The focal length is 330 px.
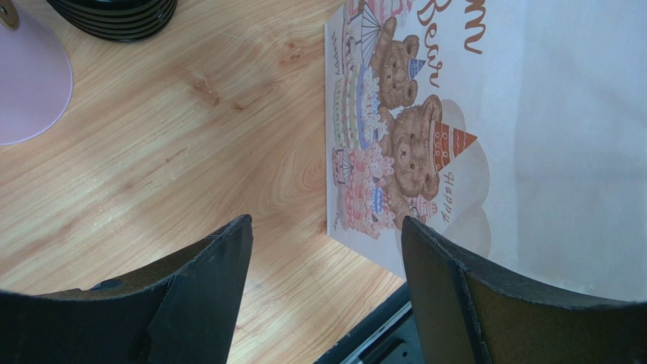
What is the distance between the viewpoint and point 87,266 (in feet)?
0.879

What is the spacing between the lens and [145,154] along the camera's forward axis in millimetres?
276

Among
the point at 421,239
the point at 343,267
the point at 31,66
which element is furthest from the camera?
the point at 343,267

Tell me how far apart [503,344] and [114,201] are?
29.7 cm

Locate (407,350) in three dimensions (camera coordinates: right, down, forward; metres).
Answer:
(0.091, 0.190, 0.374)

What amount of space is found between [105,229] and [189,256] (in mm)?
228

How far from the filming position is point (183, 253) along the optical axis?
3.86 inches

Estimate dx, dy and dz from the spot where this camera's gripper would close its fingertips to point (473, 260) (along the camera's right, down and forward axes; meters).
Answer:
(0.042, 0.003, -0.056)

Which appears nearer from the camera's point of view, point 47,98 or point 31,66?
point 31,66

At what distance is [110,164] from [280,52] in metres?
0.177

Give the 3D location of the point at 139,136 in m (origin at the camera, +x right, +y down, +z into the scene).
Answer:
(-0.159, -0.041, 0.274)

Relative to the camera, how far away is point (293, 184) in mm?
323

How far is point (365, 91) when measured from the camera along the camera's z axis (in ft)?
0.789

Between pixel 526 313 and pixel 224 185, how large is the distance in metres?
0.278

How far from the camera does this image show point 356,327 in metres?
0.361

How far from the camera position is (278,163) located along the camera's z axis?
31.5 centimetres

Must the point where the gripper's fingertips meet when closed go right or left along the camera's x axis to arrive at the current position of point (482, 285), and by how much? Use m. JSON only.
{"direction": "right", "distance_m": 0.036}

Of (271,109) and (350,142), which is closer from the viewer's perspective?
(350,142)

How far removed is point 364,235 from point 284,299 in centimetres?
12.7

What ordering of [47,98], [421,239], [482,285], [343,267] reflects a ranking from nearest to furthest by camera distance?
[482,285]
[421,239]
[47,98]
[343,267]

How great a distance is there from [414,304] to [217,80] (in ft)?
0.830

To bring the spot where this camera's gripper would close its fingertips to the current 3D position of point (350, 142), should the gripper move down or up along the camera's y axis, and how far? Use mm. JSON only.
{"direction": "up", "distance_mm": 54}

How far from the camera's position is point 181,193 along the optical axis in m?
0.288

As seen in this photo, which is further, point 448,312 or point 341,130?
point 341,130

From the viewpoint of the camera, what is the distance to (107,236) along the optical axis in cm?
27.1

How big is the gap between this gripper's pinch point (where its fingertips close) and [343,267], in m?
0.211

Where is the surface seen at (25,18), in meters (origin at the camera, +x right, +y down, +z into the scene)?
(-0.185, -0.102, 0.199)
